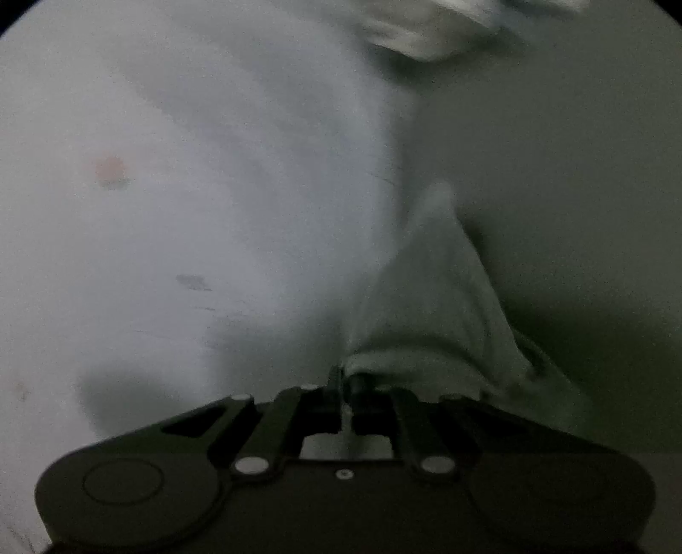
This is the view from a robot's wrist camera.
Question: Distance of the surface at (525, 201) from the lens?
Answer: 23.2 centimeters

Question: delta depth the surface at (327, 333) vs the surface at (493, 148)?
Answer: 16.2 centimeters

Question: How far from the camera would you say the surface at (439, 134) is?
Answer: 32.8 centimeters

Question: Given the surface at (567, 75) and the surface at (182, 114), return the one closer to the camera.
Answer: the surface at (567, 75)

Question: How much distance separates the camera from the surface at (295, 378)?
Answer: 42.2 centimeters

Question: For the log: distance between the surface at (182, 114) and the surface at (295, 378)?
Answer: 37.2 centimeters

